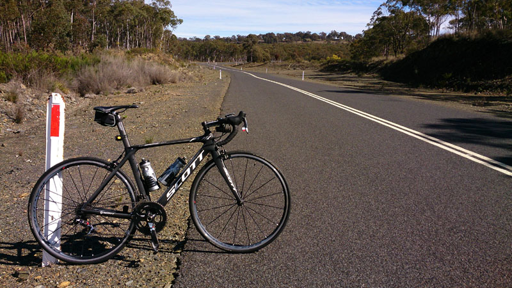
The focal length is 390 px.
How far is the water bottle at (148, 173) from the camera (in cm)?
321.1
